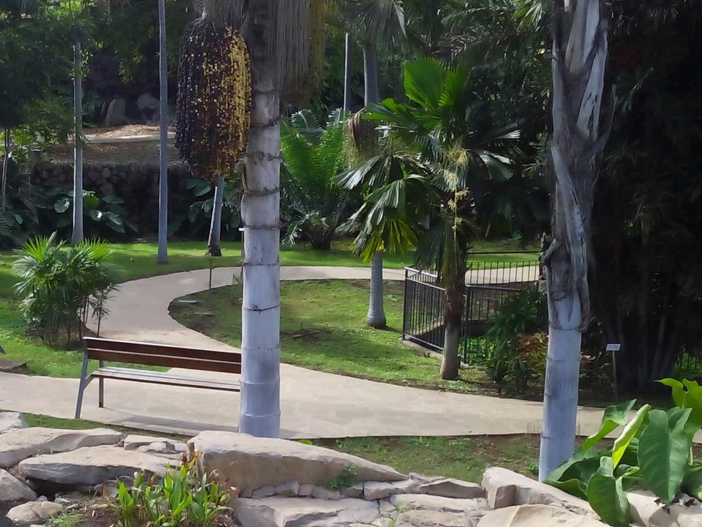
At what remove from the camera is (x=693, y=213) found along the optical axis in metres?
11.5

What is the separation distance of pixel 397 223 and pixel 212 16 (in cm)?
407

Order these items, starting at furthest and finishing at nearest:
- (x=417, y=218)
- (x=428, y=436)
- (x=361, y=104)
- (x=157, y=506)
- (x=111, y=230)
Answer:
(x=361, y=104) > (x=111, y=230) > (x=417, y=218) > (x=428, y=436) > (x=157, y=506)

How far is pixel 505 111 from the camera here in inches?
476

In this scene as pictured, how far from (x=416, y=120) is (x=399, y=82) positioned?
706 inches

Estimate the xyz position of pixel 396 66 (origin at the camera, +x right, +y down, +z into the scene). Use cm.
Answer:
(100, -454, 2916)

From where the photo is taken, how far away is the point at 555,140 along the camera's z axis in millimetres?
7740

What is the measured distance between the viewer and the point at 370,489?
788 centimetres

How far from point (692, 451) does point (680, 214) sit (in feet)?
12.2

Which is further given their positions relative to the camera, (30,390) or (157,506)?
(30,390)

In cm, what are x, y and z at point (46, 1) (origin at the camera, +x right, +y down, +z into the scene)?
(-512, -440, 2039)

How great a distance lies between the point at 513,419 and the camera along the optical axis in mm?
10508

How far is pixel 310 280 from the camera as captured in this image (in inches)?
773

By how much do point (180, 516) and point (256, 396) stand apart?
5.60ft

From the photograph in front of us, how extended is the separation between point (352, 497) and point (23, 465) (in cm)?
222

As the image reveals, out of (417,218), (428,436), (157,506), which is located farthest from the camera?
(417,218)

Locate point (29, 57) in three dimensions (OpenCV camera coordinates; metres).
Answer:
(-5.17, -3.31, 19.41)

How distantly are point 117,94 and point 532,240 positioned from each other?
69.3 ft

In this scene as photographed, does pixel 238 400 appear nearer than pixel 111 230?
Yes

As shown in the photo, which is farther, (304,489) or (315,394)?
(315,394)

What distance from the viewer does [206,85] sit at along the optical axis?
26.4ft

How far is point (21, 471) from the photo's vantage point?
795 centimetres

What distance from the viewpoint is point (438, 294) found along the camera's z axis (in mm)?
15399
